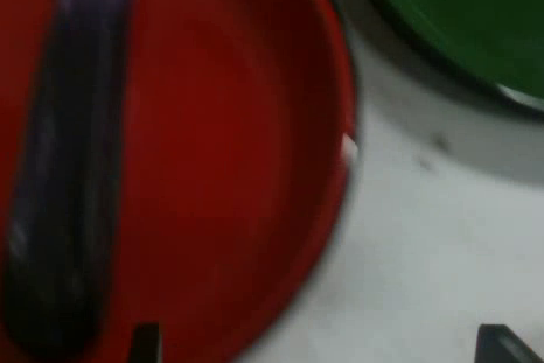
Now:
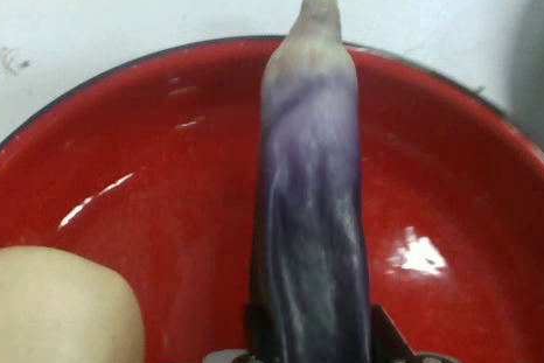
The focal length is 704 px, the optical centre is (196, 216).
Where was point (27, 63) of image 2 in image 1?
out of view
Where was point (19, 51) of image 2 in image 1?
out of view
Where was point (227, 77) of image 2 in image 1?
out of view
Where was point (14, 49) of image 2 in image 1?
out of view
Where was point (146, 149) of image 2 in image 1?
out of view
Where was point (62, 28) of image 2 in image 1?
out of view
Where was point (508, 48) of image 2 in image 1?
out of view
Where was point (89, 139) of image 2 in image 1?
out of view
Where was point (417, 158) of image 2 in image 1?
out of view
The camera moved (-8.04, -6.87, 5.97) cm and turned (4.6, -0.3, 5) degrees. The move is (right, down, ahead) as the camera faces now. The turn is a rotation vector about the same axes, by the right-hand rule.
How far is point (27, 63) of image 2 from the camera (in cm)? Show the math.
Same point in image 1: out of view, so can't triangulate
Depth ≈ 30.5 cm
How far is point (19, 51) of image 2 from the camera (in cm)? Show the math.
Same point in image 1: out of view, so can't triangulate
Depth ≈ 30.7 cm
